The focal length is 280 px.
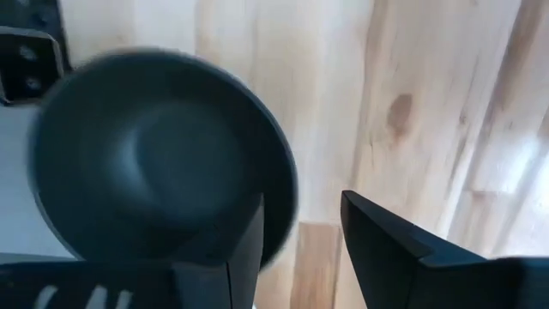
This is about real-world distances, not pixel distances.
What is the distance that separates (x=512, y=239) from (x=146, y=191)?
0.331 m

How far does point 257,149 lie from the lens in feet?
0.675

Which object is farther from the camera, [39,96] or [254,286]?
[39,96]

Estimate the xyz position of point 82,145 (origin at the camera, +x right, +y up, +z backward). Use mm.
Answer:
(-124, 6, -175)

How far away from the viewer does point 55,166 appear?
166 mm

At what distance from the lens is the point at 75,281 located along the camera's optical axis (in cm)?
3.6

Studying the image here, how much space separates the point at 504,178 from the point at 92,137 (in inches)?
12.75

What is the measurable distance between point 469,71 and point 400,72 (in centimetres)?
5.3

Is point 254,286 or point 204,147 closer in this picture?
point 254,286

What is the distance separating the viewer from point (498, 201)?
0.247 m

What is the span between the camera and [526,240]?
0.260 metres

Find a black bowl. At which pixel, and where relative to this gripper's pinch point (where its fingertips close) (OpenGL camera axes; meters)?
[155, 163], offset (-0.106, 0.012, -0.104)

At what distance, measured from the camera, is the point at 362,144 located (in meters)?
0.233

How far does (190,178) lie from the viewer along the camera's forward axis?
0.222 metres

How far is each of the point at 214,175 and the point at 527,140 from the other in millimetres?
258

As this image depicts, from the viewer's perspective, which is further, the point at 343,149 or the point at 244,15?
the point at 343,149

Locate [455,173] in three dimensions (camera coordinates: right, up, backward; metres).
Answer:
(0.152, -0.017, -0.240)

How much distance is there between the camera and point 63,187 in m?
0.174
